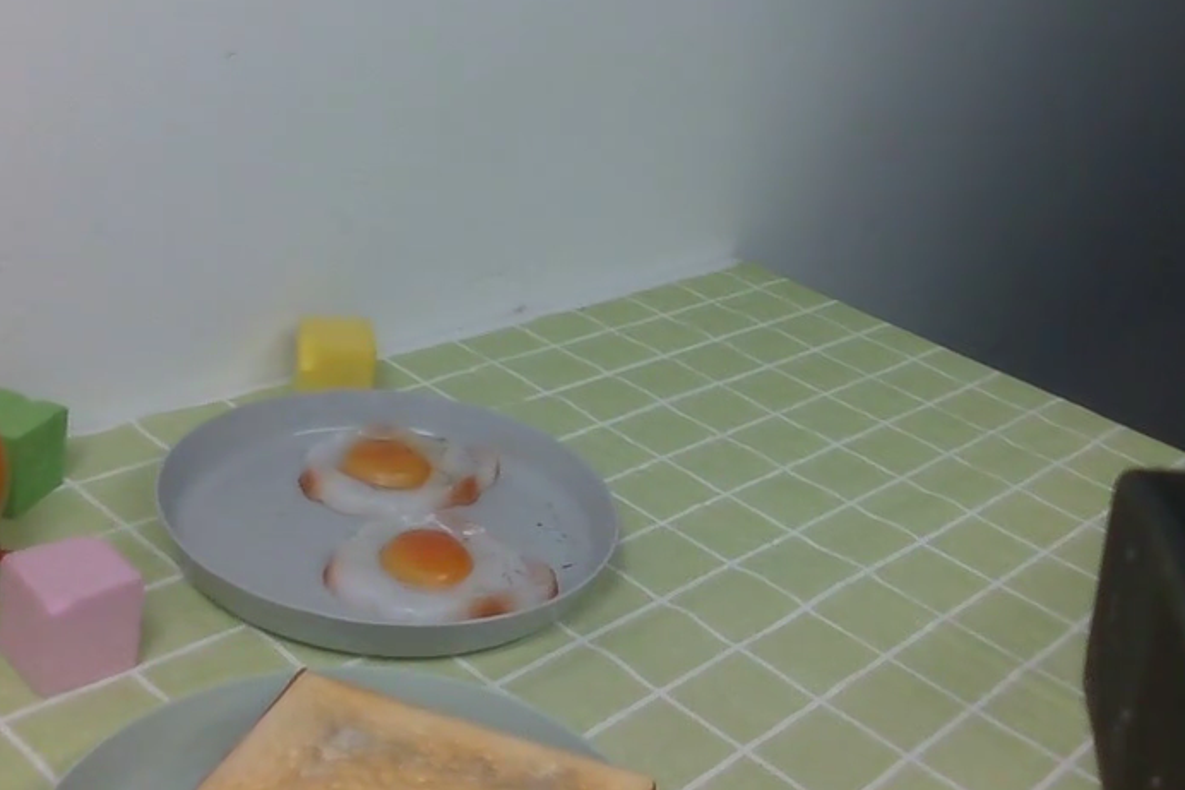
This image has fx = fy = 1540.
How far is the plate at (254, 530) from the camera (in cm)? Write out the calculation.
Physical size ~ 19.2 cm
Opposite edges: (165, 524), (617, 524)
Size in pixels = 617 - 165 = 452 px
Distance = focal length * physical size / size in pixels = 1540 * 19.2 / 452 = 65.4 cm
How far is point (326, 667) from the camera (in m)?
0.577
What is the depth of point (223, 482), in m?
0.688
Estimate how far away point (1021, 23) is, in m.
1.231
